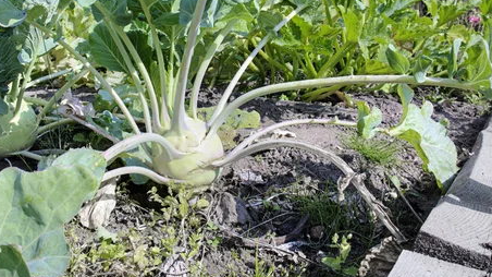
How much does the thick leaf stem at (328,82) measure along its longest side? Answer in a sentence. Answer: The real-world length of the thick leaf stem at (328,82) comes to approximately 30.5 centimetres.
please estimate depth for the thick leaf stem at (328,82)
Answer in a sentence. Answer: Seen from the camera, the thick leaf stem at (328,82) lies at a depth of 70.0 centimetres.
